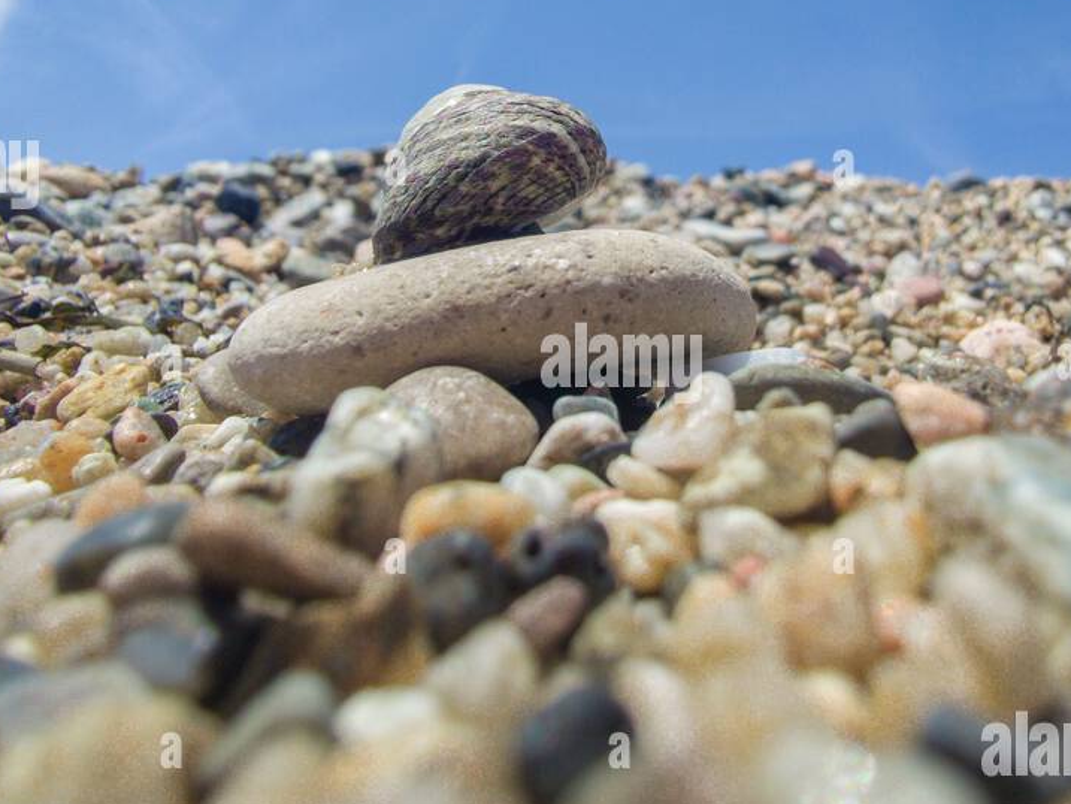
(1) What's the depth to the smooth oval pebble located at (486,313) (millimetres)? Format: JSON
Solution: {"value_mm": 91}
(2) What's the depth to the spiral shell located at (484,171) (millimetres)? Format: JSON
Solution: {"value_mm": 99}
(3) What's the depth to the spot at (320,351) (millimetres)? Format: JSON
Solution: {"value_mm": 91}
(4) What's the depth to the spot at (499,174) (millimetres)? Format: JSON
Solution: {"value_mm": 100}
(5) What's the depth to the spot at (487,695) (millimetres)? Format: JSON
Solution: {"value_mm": 47}
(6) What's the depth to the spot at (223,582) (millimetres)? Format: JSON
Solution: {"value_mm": 51}
